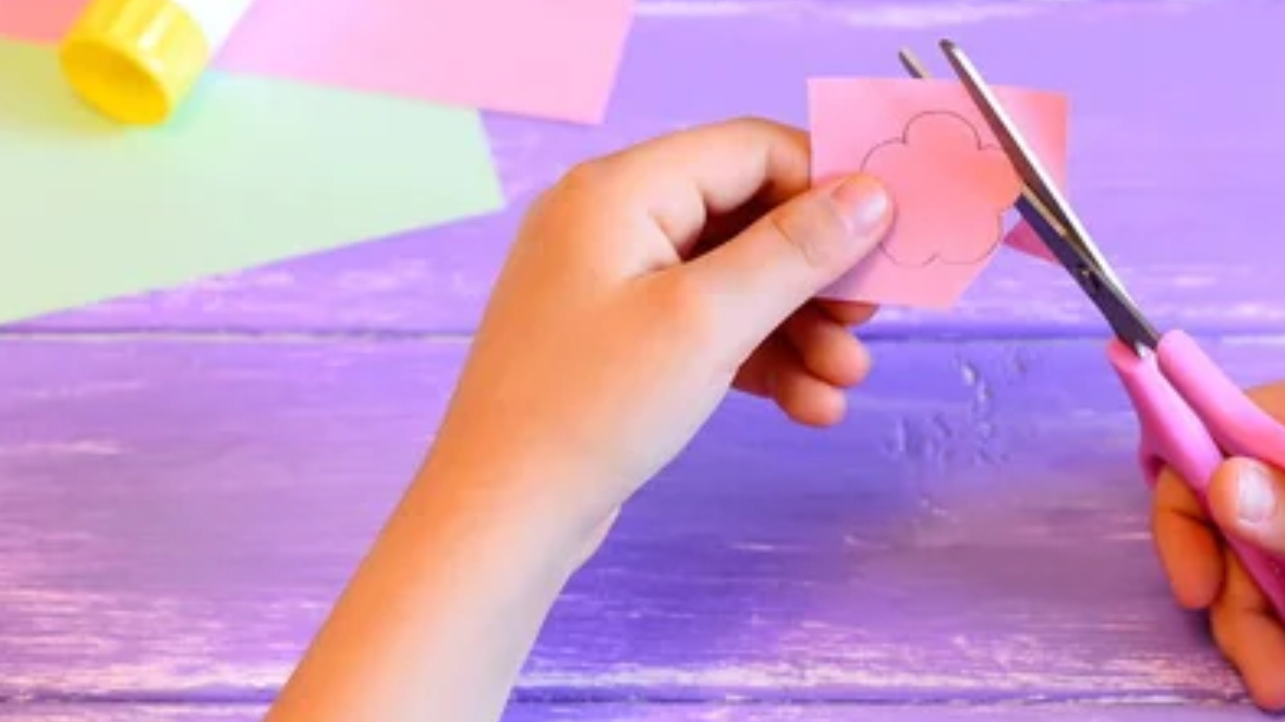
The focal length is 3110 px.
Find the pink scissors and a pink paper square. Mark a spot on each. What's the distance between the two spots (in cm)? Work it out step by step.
Pink scissors: at (1195, 396), depth: about 62.0 cm
Pink paper square: at (930, 178), depth: about 61.4 cm
Offset in the image plane: about 6.9 cm
Depth offset = 62.0 - 61.4 = 0.6 cm
Straight-line distance = sqrt(offset in the image plane^2 + depth offset^2) = sqrt(6.9^2 + 0.6^2) = 6.9 cm
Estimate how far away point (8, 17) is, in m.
0.743
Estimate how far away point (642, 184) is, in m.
0.613
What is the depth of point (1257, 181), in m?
0.715
